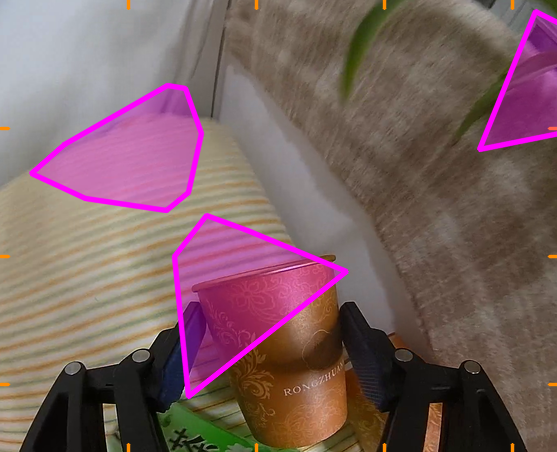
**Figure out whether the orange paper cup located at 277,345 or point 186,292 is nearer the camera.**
the orange paper cup located at 277,345

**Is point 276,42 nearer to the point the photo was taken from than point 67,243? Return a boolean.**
false

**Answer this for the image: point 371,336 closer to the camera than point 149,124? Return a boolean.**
true

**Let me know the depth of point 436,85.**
82 mm

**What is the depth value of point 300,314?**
83 mm

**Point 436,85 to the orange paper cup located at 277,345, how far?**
125 mm

